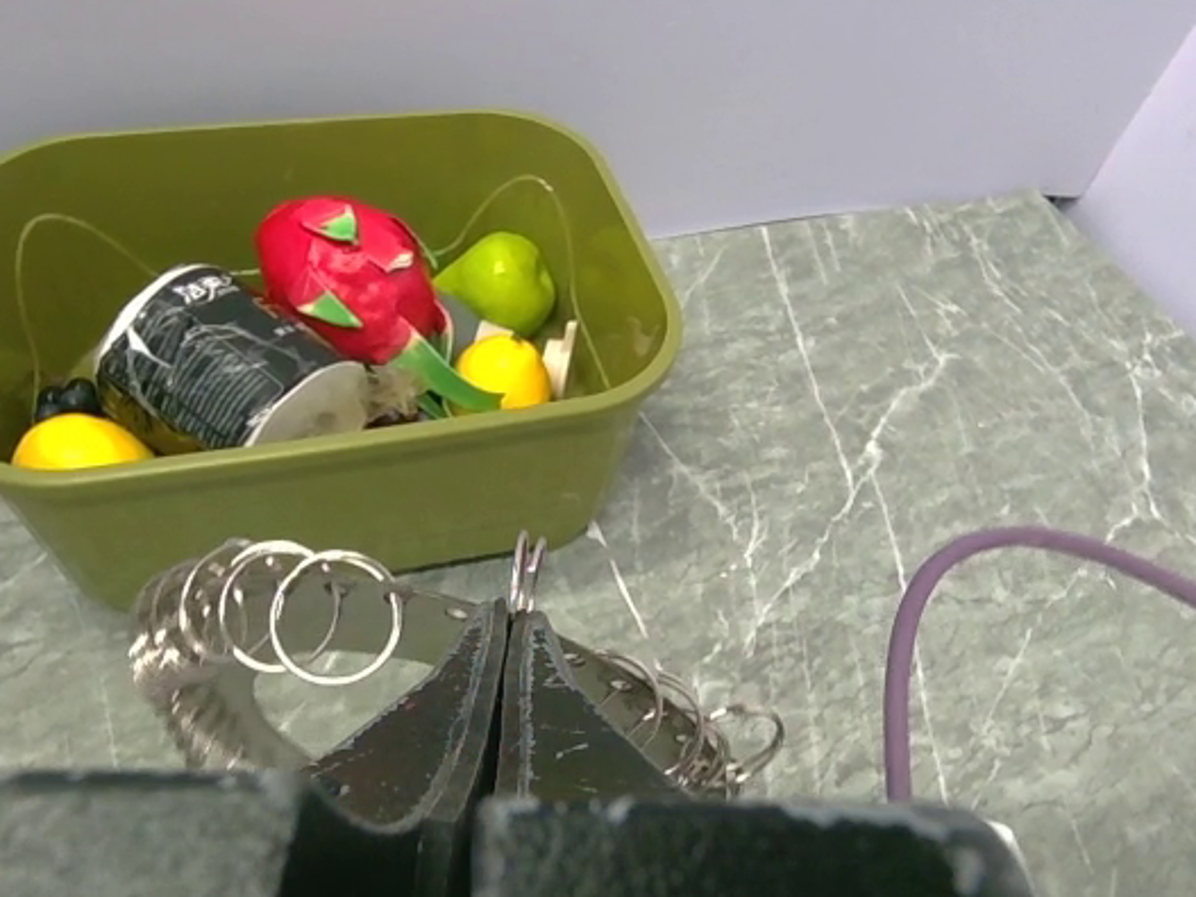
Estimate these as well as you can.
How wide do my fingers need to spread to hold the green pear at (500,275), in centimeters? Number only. 7.2
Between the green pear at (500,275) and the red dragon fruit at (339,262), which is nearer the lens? red dragon fruit
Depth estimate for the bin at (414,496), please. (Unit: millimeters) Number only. 480
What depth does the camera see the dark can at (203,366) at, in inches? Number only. 17.3
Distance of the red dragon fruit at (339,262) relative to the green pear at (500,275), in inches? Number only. 5.7
